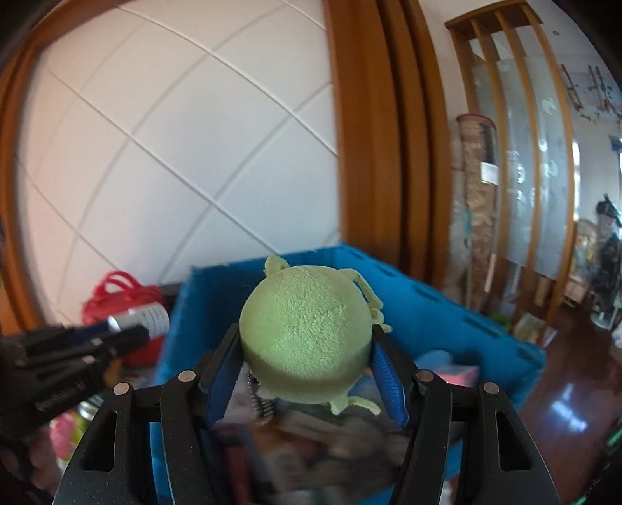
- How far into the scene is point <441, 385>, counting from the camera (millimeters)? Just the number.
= 66
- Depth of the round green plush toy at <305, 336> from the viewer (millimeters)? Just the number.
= 93
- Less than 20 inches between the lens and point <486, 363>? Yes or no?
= Yes.
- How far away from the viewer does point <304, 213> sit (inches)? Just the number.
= 32.9
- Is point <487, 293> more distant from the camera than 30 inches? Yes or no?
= Yes.
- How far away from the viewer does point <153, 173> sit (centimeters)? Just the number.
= 64.1
